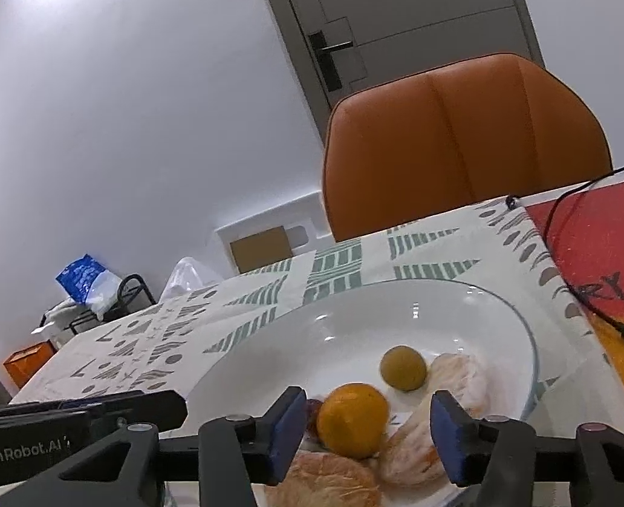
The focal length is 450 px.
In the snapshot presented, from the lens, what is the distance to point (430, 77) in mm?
749

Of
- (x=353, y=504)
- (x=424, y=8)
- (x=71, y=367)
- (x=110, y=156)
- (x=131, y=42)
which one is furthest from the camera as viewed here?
(x=110, y=156)

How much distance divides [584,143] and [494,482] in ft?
2.340

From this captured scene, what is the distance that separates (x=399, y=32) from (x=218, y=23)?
685 mm

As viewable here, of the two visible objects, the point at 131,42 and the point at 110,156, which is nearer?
the point at 131,42

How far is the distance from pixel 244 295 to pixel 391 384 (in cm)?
27.9

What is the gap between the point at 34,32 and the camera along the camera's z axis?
1635 millimetres

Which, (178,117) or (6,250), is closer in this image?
(178,117)

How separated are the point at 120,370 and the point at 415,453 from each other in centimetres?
37.4

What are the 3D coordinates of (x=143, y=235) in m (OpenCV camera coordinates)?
(-0.766, -0.090, 1.944)

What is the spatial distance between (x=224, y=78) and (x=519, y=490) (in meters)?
1.779

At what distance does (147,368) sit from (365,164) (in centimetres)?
45.4

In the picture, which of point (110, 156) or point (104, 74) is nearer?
point (104, 74)

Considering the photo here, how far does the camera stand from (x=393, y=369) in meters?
0.242

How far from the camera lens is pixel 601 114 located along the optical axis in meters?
1.115

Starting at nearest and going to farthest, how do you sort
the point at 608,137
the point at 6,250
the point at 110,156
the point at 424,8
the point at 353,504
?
the point at 353,504
the point at 608,137
the point at 424,8
the point at 110,156
the point at 6,250

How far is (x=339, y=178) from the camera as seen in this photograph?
69.4 cm

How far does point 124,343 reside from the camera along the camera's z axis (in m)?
0.526

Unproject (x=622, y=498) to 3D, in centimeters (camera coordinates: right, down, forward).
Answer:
(4.7, 3.7, 5.0)

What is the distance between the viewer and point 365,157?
70.6cm

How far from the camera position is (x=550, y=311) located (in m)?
0.241

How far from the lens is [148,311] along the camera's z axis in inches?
23.70

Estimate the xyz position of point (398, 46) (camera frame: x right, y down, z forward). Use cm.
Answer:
(29.4, -76.2, 150.6)
